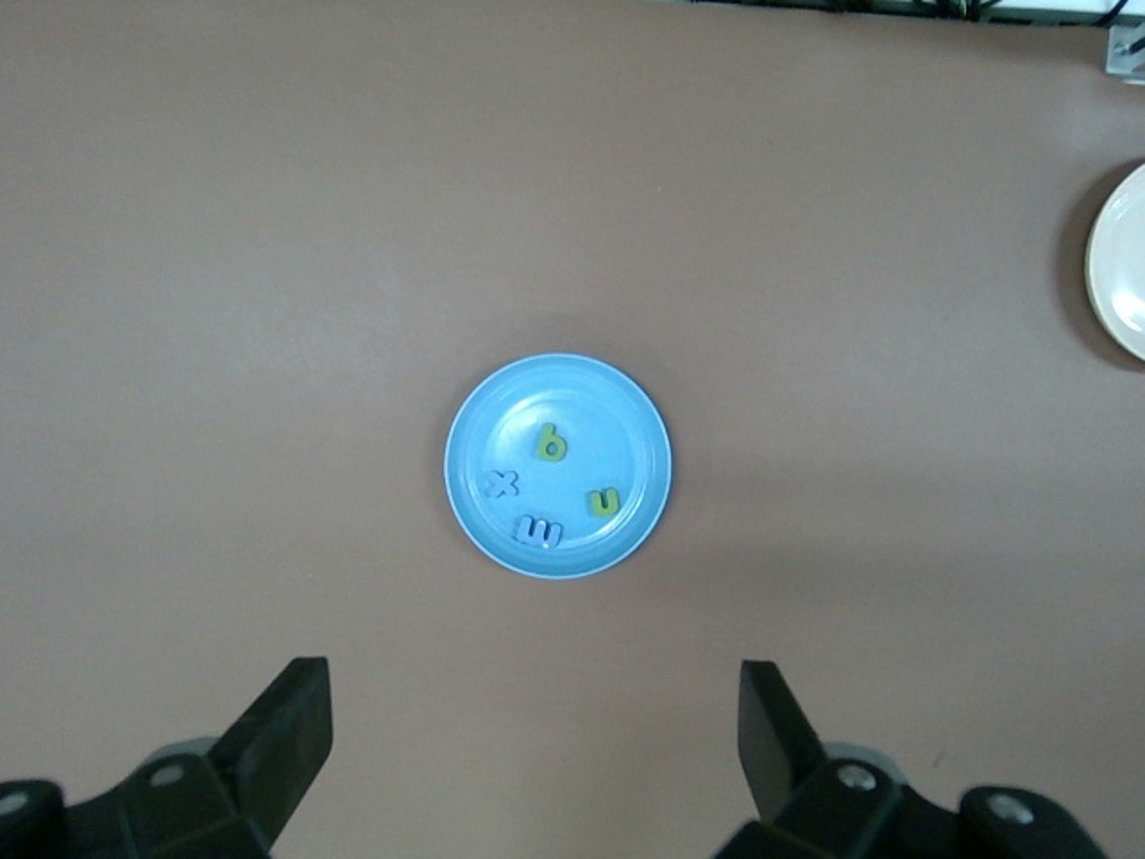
Give a pixel on the blue plate, and its distance along the optical axis in inches. Not visible? Then just say "NOT_FOUND".
Answer: [618, 405], 24.6 inches
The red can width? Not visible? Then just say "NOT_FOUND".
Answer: NOT_FOUND
